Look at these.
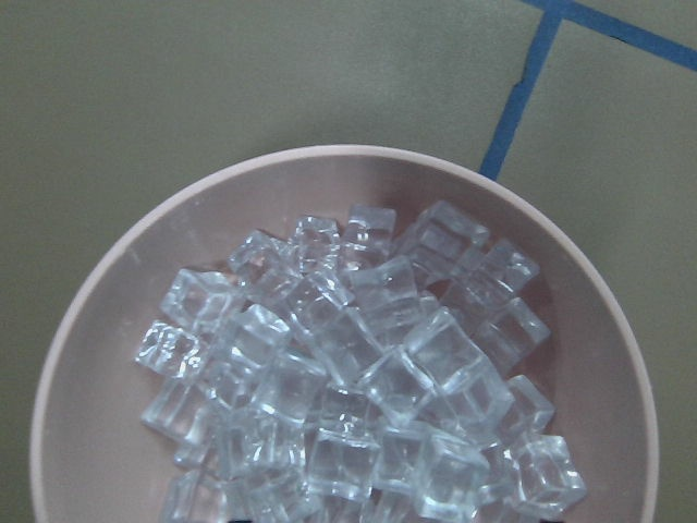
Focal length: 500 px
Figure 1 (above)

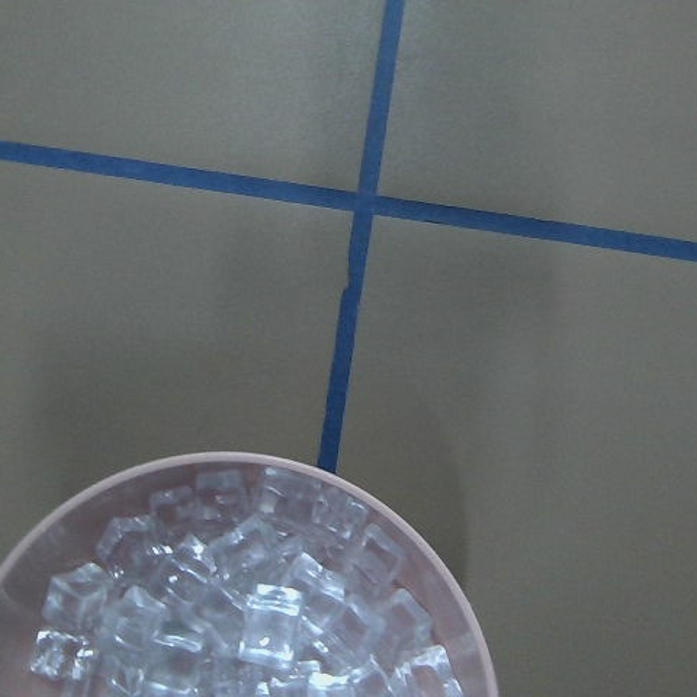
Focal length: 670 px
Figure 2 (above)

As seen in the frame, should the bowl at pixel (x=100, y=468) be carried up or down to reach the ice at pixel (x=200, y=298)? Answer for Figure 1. up
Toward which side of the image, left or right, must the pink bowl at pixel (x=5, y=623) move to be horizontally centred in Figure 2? right
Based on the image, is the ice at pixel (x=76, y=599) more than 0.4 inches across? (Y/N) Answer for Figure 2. Y
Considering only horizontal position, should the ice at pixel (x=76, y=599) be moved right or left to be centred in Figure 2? right
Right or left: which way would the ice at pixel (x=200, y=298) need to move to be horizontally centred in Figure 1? right
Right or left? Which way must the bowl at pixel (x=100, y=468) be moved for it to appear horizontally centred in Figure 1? right
